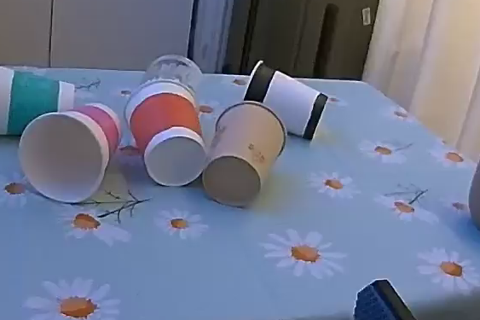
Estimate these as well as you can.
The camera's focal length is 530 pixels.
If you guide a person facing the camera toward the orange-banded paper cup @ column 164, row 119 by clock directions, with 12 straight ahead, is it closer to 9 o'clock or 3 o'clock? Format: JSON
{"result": "3 o'clock"}
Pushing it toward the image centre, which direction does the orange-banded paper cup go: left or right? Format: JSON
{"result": "right"}
